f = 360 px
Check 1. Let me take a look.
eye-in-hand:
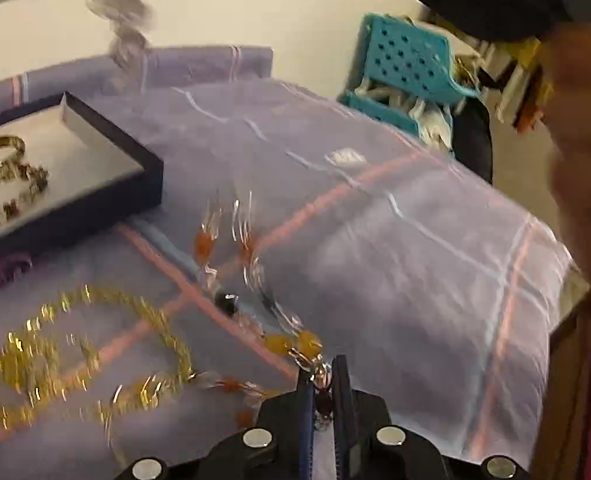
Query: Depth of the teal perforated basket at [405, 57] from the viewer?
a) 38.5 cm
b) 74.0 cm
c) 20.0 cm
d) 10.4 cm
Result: b) 74.0 cm
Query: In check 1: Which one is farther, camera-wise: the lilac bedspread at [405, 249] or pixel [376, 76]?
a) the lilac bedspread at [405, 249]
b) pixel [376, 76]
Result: b) pixel [376, 76]
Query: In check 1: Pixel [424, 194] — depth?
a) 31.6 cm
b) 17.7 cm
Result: a) 31.6 cm
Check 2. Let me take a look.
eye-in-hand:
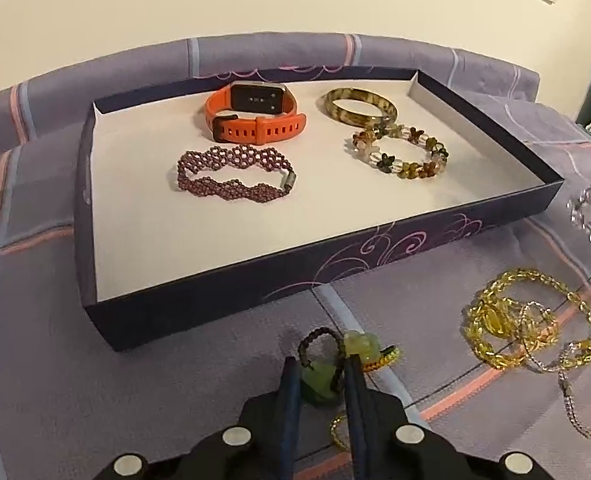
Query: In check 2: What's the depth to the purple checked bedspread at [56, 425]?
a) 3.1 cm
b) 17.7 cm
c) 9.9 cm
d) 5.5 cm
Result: c) 9.9 cm
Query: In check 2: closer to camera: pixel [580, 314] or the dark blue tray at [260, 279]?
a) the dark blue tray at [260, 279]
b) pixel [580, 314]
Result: a) the dark blue tray at [260, 279]
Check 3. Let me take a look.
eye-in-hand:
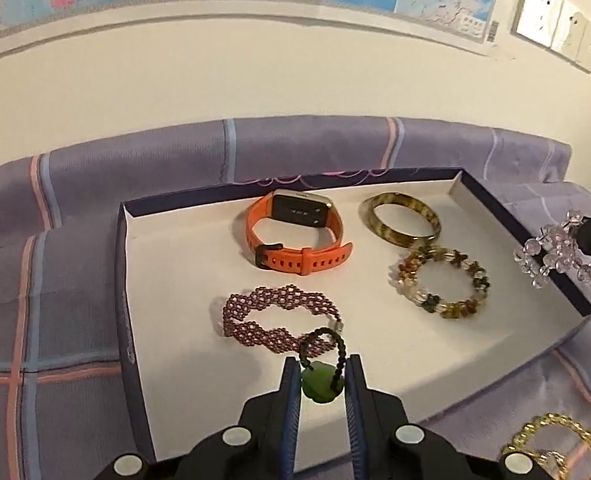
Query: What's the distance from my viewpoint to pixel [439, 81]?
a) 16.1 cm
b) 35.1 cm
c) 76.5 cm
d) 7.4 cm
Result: b) 35.1 cm
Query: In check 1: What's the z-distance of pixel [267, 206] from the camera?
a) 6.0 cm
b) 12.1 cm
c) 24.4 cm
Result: c) 24.4 cm
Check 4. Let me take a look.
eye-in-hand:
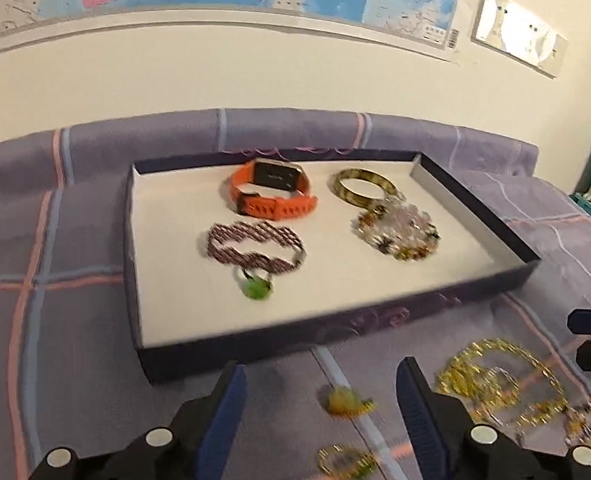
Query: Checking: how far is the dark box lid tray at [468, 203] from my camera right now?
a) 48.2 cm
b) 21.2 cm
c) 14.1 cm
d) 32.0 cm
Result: d) 32.0 cm
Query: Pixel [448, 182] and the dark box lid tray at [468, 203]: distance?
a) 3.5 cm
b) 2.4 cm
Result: a) 3.5 cm
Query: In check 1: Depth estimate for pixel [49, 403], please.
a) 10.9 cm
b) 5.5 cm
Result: a) 10.9 cm
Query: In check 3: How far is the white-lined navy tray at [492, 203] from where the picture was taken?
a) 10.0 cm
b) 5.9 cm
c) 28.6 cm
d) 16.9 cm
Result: c) 28.6 cm
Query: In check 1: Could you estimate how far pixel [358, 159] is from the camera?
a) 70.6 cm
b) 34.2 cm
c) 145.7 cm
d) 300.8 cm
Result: b) 34.2 cm
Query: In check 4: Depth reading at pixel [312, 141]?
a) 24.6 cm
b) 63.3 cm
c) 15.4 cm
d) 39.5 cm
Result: d) 39.5 cm
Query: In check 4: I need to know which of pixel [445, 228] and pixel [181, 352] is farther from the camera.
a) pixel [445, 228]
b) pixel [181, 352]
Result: a) pixel [445, 228]
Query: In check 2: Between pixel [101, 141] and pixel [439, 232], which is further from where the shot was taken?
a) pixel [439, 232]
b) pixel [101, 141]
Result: b) pixel [101, 141]
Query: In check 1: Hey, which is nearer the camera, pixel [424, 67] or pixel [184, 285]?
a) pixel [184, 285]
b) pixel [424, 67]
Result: a) pixel [184, 285]
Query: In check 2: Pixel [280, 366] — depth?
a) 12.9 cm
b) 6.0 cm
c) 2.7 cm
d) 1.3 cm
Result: a) 12.9 cm
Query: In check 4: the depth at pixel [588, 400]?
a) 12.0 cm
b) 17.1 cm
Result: b) 17.1 cm
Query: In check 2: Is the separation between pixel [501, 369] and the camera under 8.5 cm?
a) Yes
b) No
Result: b) No
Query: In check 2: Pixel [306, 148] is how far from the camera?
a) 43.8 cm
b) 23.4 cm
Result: b) 23.4 cm
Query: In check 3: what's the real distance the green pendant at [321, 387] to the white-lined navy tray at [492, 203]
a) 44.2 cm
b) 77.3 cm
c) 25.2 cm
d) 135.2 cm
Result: c) 25.2 cm
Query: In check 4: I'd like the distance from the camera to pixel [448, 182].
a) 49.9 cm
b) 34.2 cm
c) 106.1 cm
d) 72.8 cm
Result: b) 34.2 cm
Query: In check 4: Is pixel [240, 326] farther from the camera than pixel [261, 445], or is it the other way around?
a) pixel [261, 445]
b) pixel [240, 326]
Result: b) pixel [240, 326]
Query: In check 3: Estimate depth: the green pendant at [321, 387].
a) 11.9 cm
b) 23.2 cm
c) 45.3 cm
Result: a) 11.9 cm
